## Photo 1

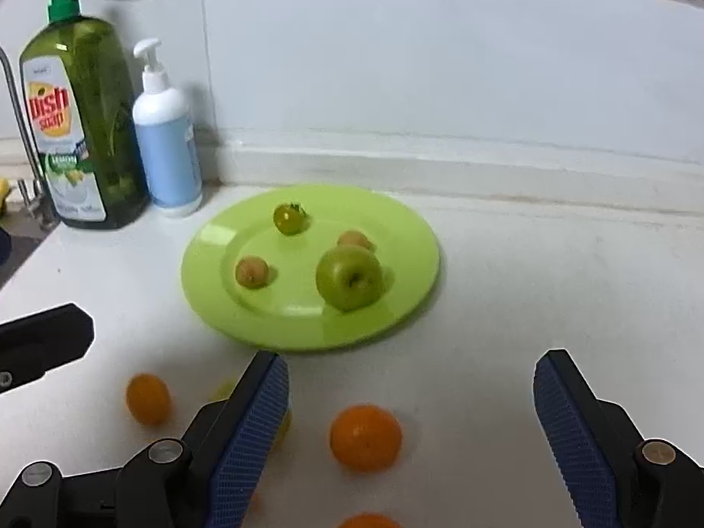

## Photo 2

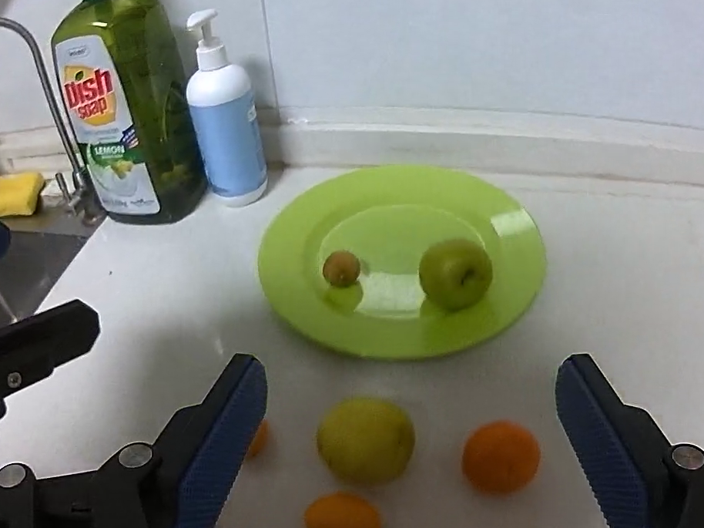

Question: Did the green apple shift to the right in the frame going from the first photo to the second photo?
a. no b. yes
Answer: b. yes

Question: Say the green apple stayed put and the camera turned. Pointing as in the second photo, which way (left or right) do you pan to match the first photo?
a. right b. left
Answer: a. right

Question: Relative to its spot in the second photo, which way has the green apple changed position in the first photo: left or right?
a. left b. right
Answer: a. left

